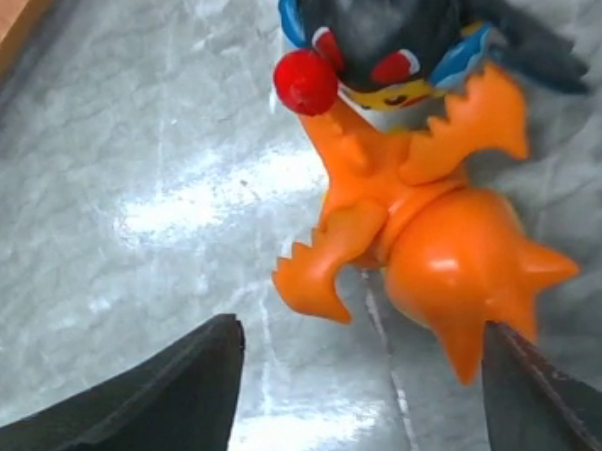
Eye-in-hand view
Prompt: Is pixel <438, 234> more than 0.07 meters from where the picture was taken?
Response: yep

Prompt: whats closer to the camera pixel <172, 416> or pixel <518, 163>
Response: pixel <172, 416>

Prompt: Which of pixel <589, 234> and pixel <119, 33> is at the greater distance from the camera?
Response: pixel <119, 33>

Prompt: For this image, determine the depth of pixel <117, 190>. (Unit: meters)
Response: 0.216 meters

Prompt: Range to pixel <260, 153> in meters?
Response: 0.202 meters

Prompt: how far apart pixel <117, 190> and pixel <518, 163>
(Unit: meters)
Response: 0.122 meters

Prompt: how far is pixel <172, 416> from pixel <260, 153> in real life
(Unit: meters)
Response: 0.111 meters

